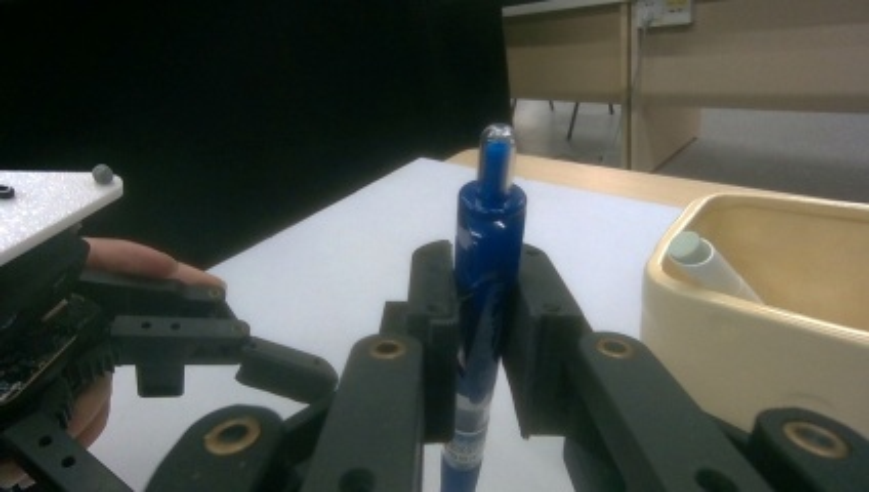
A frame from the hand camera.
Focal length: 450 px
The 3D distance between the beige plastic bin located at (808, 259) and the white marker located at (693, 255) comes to 9.0 cm.
